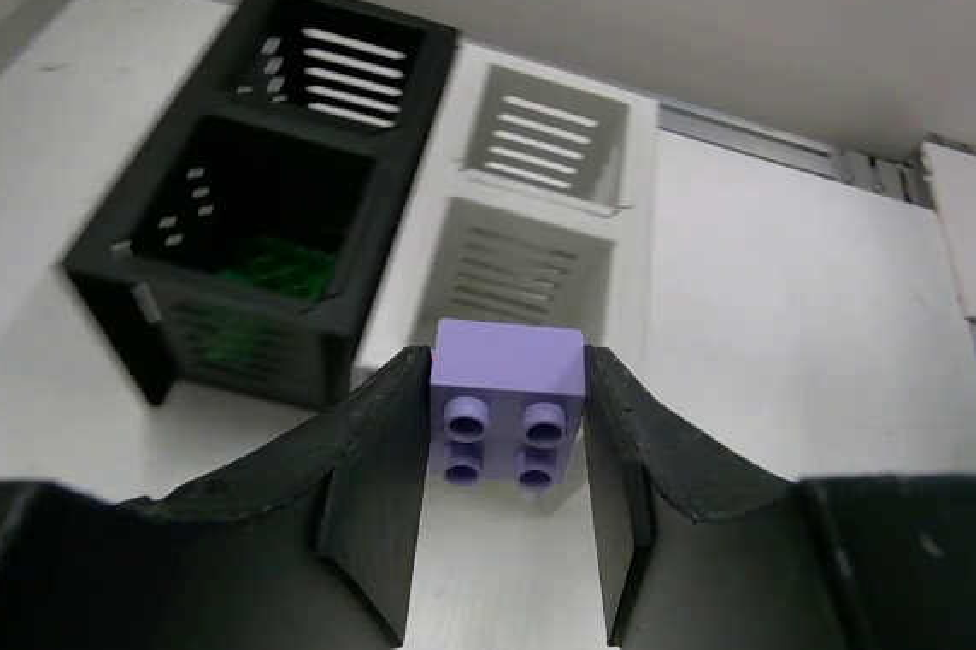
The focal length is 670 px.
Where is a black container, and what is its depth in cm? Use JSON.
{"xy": [228, 262], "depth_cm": 33.5}
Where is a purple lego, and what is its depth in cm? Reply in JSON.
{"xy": [505, 380], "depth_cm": 12.9}
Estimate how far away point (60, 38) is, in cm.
45.0
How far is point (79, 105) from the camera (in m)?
0.424
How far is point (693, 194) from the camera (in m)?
0.513
